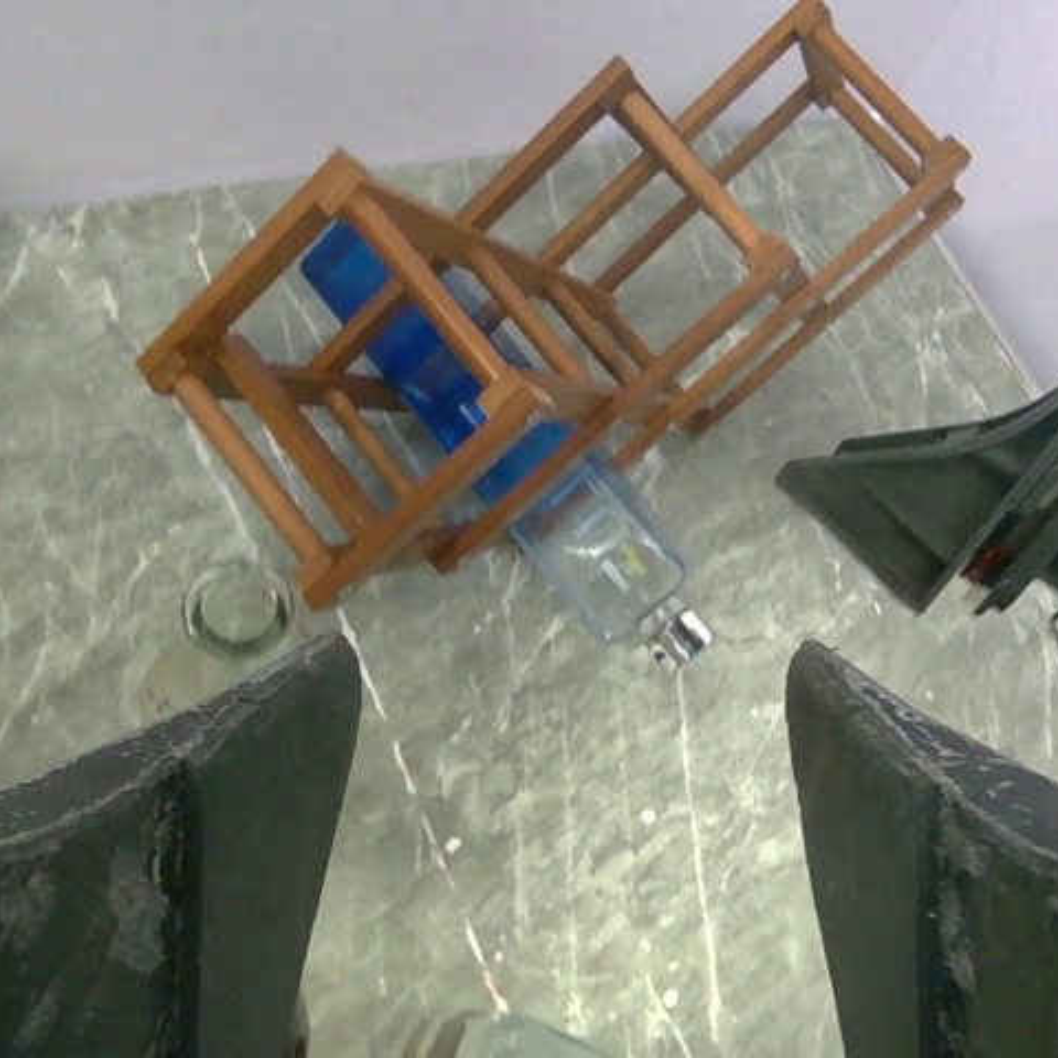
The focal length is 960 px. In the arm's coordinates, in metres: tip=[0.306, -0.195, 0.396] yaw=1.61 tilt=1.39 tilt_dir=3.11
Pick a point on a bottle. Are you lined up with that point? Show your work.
Bottle: pixel (589, 538)
Where the gripper would land if lowered straight down: (344, 912)
Error right in the picture ≈ 0.107 m
Error up in the picture ≈ 0.203 m
Picture right, in the arm's axes = (cos(yaw), sin(yaw)) = (cos(1.61), sin(1.61)) = (-0.039, 0.999)
Picture up, in the arm's axes = (-sin(yaw), cos(yaw)) = (-0.999, -0.039)
Move = error right × picture right + error up × picture up = 0.107 × (-0.039, 0.999) + 0.203 × (-0.999, -0.039) = (-0.207, 0.099) m
Target = tip + move = (0.306, -0.195) + (-0.207, 0.099) = (0.099, -0.096) m
Distance to move = √((-0.207)² + 0.099²) = 0.229 m
Lined up (within 0.02 m)? 0.229 ≥ 0.02, so no
